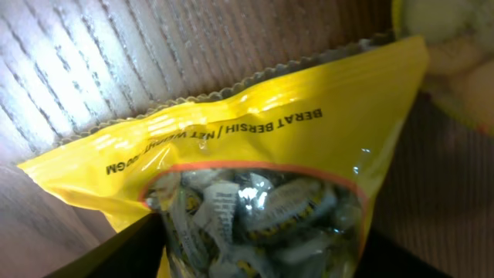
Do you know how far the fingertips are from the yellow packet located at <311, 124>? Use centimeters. approx 5.1 centimeters
